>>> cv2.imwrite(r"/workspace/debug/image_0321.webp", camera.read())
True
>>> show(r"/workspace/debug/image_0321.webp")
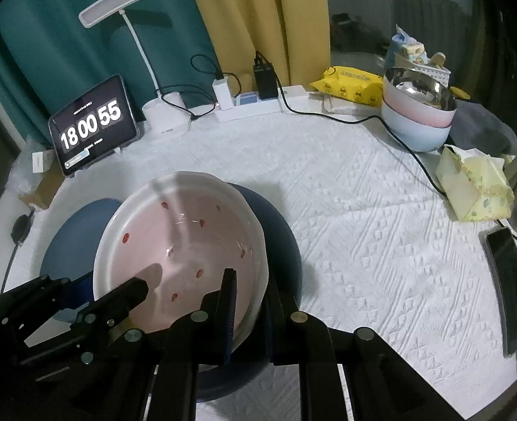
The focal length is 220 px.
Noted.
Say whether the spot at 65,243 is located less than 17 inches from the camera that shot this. yes
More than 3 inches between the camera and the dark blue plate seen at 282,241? yes
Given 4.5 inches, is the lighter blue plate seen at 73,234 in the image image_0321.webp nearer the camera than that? no
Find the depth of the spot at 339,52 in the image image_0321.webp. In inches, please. The spot at 339,52 in the image image_0321.webp is at a depth of 20.7 inches.
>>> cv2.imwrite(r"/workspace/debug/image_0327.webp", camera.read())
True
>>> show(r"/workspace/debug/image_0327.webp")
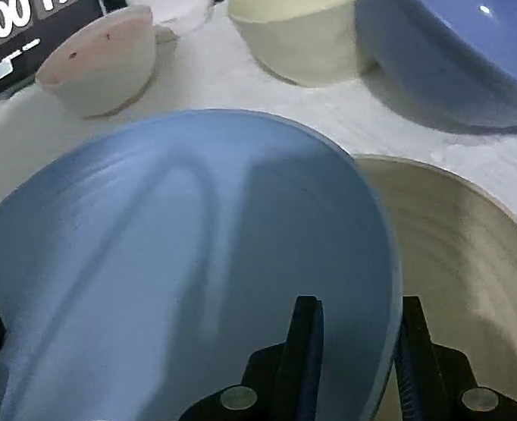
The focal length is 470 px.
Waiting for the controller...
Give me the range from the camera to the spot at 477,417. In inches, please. The estimated depth of the spot at 477,417 from the camera is 2.6 inches.
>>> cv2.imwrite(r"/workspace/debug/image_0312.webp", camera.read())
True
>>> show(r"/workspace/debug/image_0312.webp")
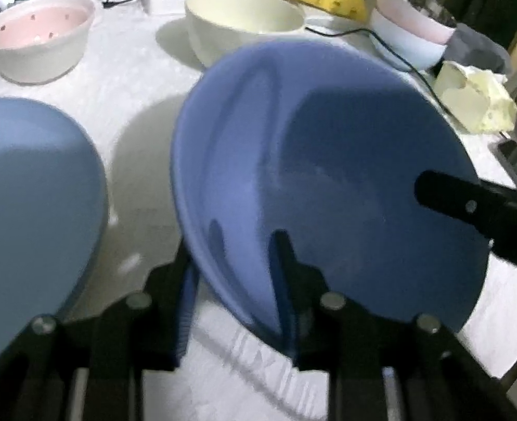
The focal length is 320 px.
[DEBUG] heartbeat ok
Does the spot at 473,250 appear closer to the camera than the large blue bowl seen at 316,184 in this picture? yes
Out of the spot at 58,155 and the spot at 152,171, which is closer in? In this photo, of the spot at 58,155 and the spot at 152,171, the one closer to the camera is the spot at 58,155.
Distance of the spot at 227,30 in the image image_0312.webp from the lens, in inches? The camera is separated from the spot at 227,30 in the image image_0312.webp by 9.0 inches.
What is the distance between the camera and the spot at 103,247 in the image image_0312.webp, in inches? The scene depth at the spot at 103,247 in the image image_0312.webp is 6.9 inches.
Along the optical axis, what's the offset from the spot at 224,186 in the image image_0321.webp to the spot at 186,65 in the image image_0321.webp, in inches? The distance from the camera to the spot at 186,65 in the image image_0321.webp minus the distance to the spot at 224,186 in the image image_0321.webp comes out to 10.4 inches.
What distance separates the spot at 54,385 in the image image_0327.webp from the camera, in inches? From the lens, the spot at 54,385 in the image image_0327.webp is about 6.4 inches away.
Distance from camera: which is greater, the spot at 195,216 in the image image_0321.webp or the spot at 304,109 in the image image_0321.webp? Seen from the camera, of the spot at 195,216 in the image image_0321.webp and the spot at 304,109 in the image image_0321.webp the further one is the spot at 304,109 in the image image_0321.webp.
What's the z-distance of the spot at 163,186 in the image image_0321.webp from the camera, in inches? The distance from the camera to the spot at 163,186 in the image image_0321.webp is 5.4 inches.
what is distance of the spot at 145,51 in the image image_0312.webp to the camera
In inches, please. The camera is separated from the spot at 145,51 in the image image_0312.webp by 11.5 inches.
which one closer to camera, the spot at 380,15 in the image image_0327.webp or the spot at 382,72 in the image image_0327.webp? Of the two, the spot at 380,15 in the image image_0327.webp and the spot at 382,72 in the image image_0327.webp, the one nearest the camera is the spot at 380,15 in the image image_0327.webp.
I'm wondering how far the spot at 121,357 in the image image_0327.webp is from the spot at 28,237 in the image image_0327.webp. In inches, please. The spot at 28,237 in the image image_0327.webp and the spot at 121,357 in the image image_0327.webp are 2.9 inches apart.
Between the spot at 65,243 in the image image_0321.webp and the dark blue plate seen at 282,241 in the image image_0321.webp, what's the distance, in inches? The spot at 65,243 in the image image_0321.webp and the dark blue plate seen at 282,241 in the image image_0321.webp are 13.8 inches apart.
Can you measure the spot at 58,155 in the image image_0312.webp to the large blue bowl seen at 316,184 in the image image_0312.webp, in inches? A string stretched from the spot at 58,155 in the image image_0312.webp to the large blue bowl seen at 316,184 in the image image_0312.webp would measure 6.7 inches.
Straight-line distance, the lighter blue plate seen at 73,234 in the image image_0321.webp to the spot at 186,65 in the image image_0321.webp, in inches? The distance separating the lighter blue plate seen at 73,234 in the image image_0321.webp and the spot at 186,65 in the image image_0321.webp is roughly 16.4 inches.
